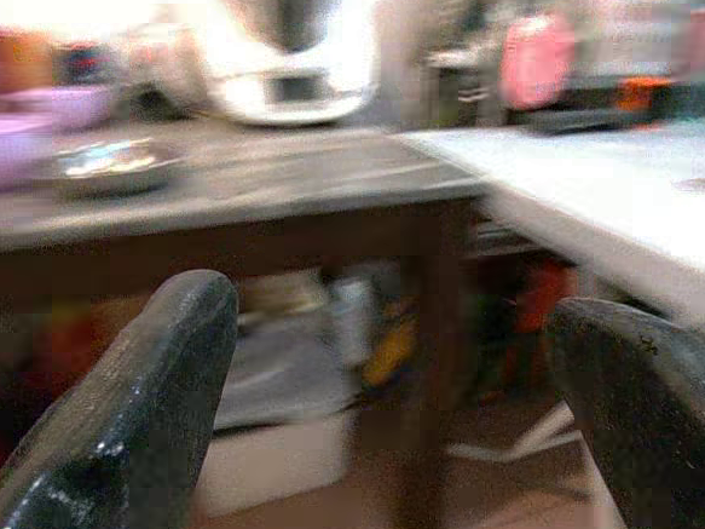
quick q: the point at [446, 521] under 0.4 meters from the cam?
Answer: no
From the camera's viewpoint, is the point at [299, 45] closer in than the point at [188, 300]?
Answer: no
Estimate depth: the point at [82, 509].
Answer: 0.054 meters
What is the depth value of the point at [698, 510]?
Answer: 0.060 meters
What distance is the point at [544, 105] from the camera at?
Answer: 0.822 meters
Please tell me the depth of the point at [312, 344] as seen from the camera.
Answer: 1.009 meters
